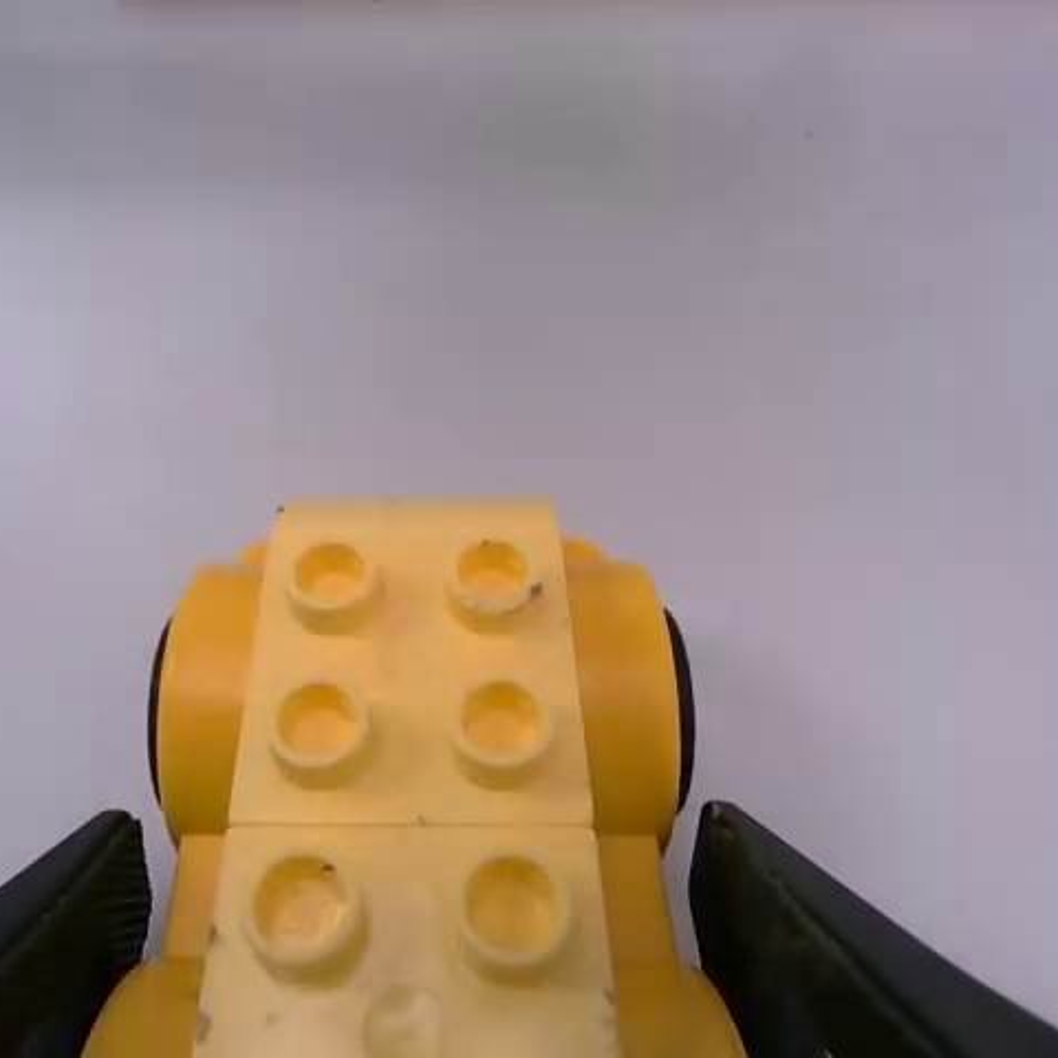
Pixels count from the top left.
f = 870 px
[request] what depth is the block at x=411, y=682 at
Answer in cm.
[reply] 7.3
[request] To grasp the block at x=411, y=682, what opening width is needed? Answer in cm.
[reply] 2.8
